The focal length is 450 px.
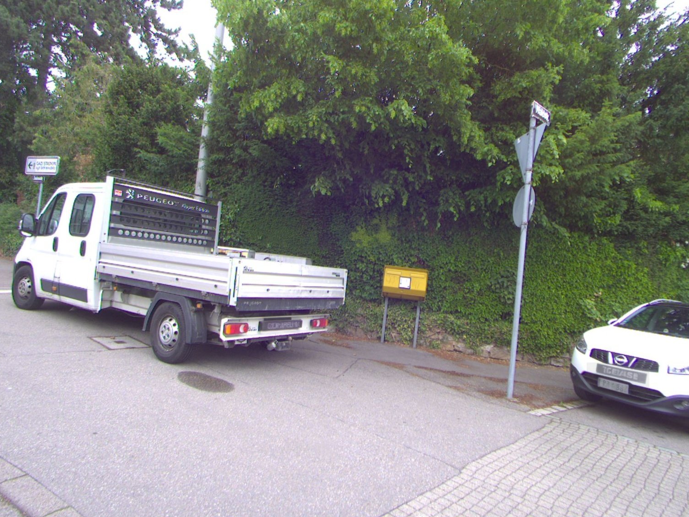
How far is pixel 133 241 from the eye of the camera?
22.9ft

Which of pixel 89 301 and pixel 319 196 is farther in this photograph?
pixel 319 196

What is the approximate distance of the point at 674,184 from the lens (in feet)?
29.1

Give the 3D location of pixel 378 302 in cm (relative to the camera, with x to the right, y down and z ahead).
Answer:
(70, 87, 913)

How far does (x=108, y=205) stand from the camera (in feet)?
21.3

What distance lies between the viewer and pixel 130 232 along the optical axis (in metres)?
6.83

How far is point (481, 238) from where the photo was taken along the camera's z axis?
8.84 metres

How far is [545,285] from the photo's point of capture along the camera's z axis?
28.6 feet

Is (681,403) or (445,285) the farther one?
(445,285)

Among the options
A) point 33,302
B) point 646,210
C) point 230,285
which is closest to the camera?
point 230,285

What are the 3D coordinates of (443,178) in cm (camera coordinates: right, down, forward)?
(190, -147, 854)

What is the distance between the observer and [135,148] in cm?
1066

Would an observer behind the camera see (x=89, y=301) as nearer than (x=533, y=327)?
Yes

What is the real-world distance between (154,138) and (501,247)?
825cm

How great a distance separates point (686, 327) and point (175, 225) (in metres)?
8.91

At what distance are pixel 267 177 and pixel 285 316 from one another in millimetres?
3811

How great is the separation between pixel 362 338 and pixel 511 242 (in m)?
3.50

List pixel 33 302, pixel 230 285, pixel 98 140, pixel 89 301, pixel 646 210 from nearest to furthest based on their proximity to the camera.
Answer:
1. pixel 230 285
2. pixel 89 301
3. pixel 33 302
4. pixel 646 210
5. pixel 98 140

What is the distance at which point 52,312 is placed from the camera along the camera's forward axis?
26.2ft

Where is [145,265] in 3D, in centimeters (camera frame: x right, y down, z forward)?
(-252, 9, 582)

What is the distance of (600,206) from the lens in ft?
28.8

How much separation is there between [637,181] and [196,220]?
818 centimetres

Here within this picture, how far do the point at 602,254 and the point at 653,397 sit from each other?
13.4 feet
